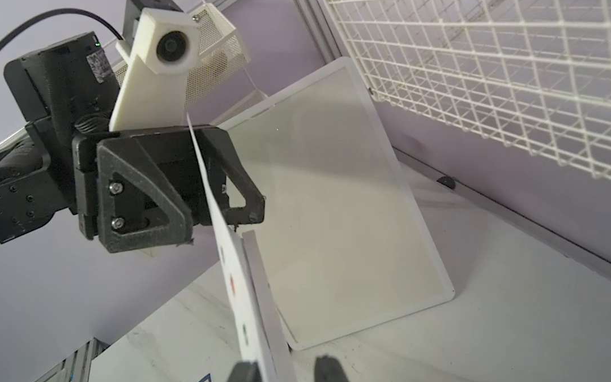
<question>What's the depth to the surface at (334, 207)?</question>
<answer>18 in</answer>
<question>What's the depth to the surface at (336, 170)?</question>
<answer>18 in</answer>
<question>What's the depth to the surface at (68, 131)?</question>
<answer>11 in</answer>
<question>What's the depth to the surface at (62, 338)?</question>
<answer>31 in</answer>
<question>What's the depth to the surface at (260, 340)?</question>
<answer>4 in</answer>
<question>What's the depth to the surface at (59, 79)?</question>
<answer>10 in</answer>
